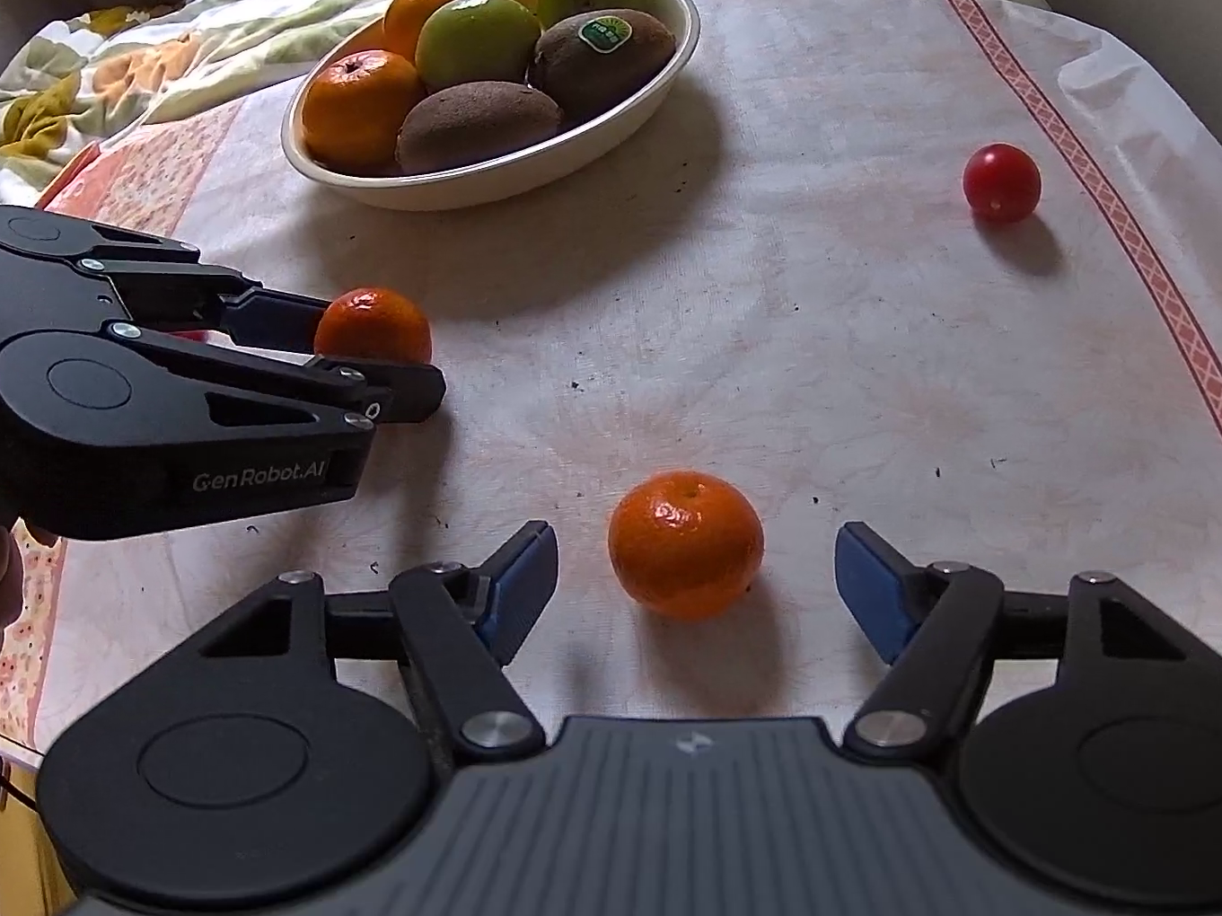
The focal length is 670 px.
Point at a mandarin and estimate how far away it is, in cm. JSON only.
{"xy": [683, 539], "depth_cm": 14.9}
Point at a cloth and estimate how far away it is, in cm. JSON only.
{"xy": [769, 295], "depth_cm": 22.4}
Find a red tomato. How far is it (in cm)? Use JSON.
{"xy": [1003, 178], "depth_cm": 22.2}
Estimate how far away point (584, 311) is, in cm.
22.4
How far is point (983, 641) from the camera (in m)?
0.072
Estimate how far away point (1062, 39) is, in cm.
30.0
